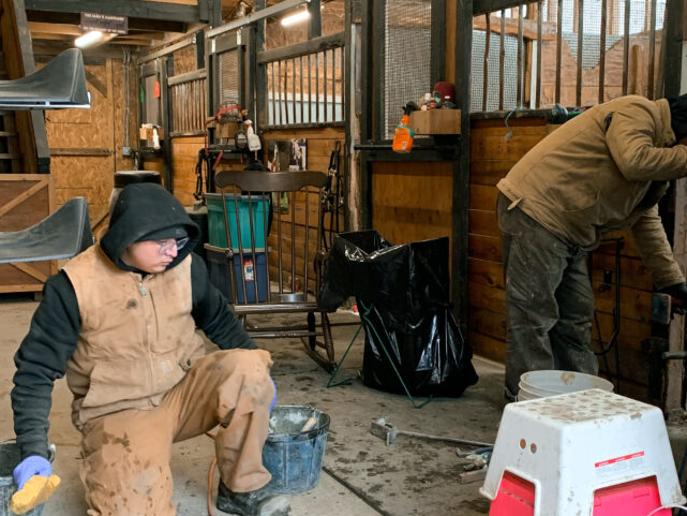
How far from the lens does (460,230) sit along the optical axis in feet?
14.4

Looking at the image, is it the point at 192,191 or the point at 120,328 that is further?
the point at 192,191

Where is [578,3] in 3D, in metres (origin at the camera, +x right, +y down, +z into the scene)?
(1.01, -1.10, 3.60)

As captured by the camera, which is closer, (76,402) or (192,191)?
(76,402)

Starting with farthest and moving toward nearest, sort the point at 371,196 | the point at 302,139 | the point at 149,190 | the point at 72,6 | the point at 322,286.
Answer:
the point at 72,6 > the point at 302,139 > the point at 371,196 > the point at 322,286 > the point at 149,190

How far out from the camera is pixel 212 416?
95.2 inches

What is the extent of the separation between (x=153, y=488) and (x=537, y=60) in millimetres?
2641

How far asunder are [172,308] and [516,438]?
1052mm

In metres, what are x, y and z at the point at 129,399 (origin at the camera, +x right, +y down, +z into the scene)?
(-0.61, 0.41, 2.39)

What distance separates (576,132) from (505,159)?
0.80 meters

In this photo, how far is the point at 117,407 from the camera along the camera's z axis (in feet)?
7.80

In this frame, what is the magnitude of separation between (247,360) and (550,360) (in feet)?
4.90

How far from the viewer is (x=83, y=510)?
2.53 metres

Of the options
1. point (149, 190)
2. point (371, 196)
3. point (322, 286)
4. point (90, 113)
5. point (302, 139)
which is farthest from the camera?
point (90, 113)

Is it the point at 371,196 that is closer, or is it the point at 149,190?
the point at 149,190

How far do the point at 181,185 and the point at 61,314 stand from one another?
7498 millimetres

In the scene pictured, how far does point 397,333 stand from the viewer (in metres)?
3.62

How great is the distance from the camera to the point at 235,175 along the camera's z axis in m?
4.06

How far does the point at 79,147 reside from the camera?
11.1 metres

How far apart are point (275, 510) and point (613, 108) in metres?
1.87

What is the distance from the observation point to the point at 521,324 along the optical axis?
3.44 m

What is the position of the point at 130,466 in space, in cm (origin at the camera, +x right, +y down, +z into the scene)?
(-58, 57, 226)

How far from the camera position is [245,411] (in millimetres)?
2372
